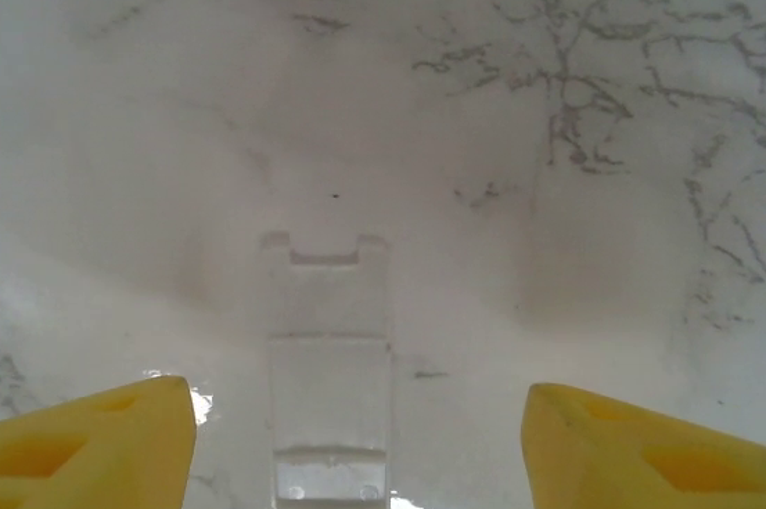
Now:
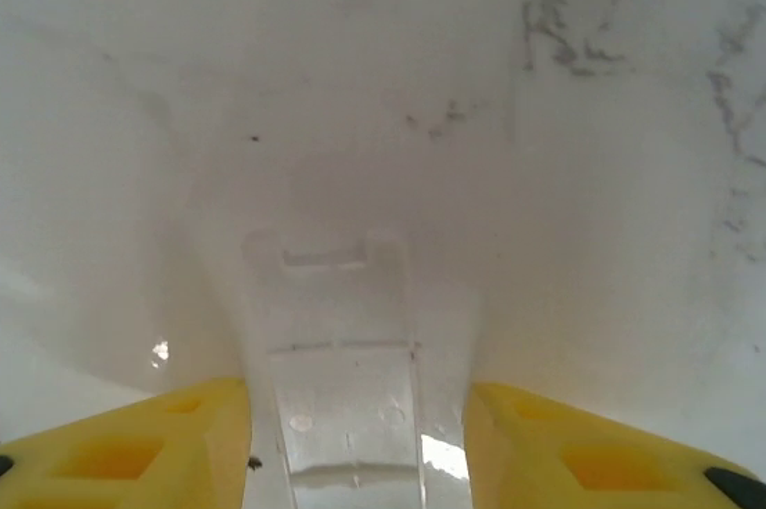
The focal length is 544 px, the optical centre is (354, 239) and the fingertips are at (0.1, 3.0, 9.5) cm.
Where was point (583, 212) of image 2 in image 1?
[585, 277]
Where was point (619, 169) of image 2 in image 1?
[615, 246]
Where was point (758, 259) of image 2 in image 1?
[722, 327]
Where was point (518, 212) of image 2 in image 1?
[534, 272]
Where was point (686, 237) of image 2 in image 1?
[664, 304]
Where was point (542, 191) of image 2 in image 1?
[554, 258]
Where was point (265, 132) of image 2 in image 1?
[344, 191]
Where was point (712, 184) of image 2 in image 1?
[686, 264]
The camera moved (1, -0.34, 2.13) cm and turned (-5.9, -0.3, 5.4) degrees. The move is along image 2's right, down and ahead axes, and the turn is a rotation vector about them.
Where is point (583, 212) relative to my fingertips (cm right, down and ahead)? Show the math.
Same point in image 1: (585, 277)
Lens distortion: small, but the point shifts too little to triangulate reliably
Depth by eye ~ 7.9 cm
Right of the camera = (x - centre x) * depth / focal length = (583 - 354) * 7.9 / 544 = 3.3 cm
Down from the camera = (y - centre y) * depth / focal length = (212 - 239) * 7.9 / 544 = -0.4 cm
From the fingertips = (right, down, depth) - fingertips = (3.3, -0.4, 7.9) - (0.1, 3.0, 9.5) = (3.2, -3.4, -1.6) cm
Between the fingers? no
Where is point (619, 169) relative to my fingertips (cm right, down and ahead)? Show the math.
Same point in image 1: (615, 246)
Lens distortion: small
With the camera's turn undone = (615, 246) rotated by (5.9, 0.3, -5.4) degrees = (617, 165)
Parallax in y = 165 - 169 = -4 px, too small to triangulate
Depth by eye ~ 7.7 cm
Right of the camera = (x - centre x) * depth / focal length = (619 - 354) * 7.7 / 544 = 3.8 cm
Down from the camera = (y - centre y) * depth / focal length = (169 - 239) * 7.7 / 544 = -1.0 cm
From the fingertips = (right, down, depth) - fingertips = (3.8, -1.0, 7.7) - (0.1, 3.0, 9.5) = (3.7, -4.0, -1.8) cm
Between the fingers? no
